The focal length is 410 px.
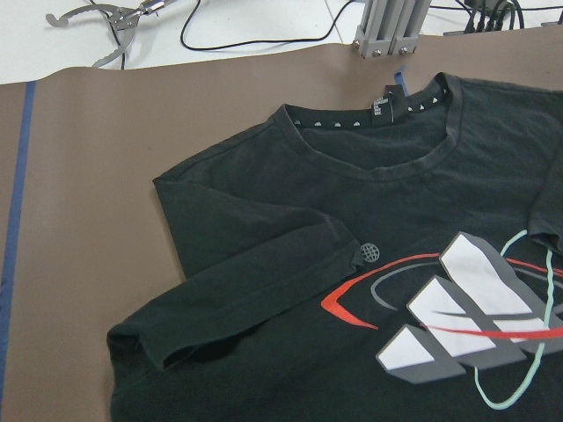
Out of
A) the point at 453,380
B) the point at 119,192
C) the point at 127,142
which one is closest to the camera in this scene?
the point at 453,380

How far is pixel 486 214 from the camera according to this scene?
1.232 ft

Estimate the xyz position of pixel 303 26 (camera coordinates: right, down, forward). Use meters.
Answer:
(0.036, -0.306, 0.670)

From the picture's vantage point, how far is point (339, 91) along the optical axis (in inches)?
17.79

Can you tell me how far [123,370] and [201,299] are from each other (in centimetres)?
7.4

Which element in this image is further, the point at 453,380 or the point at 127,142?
the point at 127,142

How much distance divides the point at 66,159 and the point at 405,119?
345 millimetres

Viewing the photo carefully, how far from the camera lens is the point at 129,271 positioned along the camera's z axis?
1.125 feet

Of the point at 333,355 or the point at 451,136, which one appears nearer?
the point at 333,355

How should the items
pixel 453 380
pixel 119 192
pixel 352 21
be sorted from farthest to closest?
1. pixel 352 21
2. pixel 119 192
3. pixel 453 380

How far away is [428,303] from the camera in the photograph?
332mm

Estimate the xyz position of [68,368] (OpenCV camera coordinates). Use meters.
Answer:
(-0.158, 0.115, 0.302)

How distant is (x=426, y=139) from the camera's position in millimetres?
421

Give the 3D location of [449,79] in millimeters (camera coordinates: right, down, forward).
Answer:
(183, -147, 449)

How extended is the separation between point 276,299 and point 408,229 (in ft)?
0.442

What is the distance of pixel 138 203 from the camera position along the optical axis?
375 millimetres

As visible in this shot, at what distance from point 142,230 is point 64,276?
0.071 metres

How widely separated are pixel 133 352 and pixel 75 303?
0.066 metres

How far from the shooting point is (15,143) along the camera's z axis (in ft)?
1.320

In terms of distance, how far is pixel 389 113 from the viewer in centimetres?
42.6

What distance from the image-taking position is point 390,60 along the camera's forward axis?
0.473 metres

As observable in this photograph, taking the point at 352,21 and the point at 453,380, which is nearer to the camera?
the point at 453,380

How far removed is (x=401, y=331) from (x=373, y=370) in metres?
0.039
